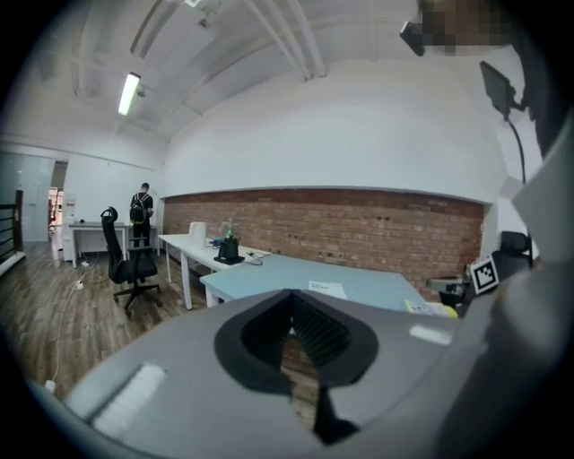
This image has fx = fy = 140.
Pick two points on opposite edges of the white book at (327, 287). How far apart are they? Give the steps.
Physical span ≈ 20.2 cm
Edge pixels: (308, 282), (345, 292)
Span in pixels = √((345 - 308)² + (292 - 282)²) = 38 px
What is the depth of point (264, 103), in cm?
128.4
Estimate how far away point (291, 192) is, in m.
1.271
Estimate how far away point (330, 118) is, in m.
0.986
